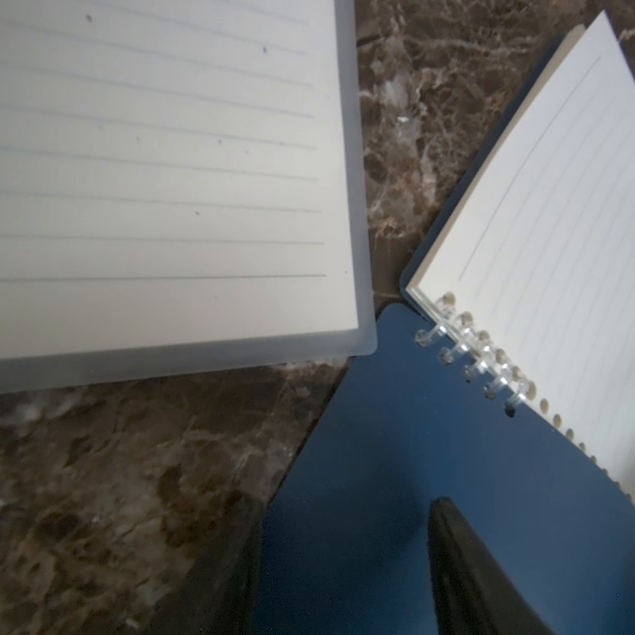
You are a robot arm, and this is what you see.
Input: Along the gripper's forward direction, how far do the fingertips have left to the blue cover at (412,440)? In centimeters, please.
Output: 2.4
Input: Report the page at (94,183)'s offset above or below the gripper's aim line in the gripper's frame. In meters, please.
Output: 0.076 up
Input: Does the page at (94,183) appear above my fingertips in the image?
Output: yes
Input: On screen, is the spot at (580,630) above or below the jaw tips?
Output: below
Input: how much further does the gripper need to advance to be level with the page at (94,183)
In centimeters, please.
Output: 2.4
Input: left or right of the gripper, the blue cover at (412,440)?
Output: right
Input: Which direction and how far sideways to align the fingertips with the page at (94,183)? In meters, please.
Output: 0.057 left
